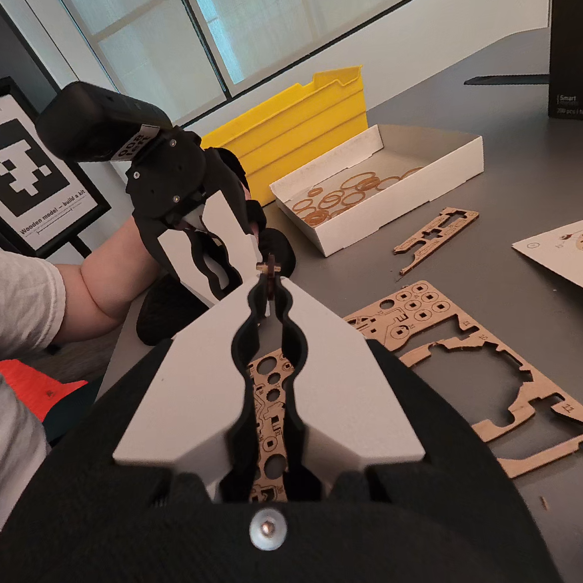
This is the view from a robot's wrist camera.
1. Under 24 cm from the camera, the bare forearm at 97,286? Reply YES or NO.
NO
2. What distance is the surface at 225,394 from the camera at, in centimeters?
7.6
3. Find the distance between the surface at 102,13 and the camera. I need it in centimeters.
215.4
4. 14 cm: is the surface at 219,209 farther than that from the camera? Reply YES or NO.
YES
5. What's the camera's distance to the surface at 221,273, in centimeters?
29.2
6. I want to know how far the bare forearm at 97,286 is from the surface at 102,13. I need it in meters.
2.741
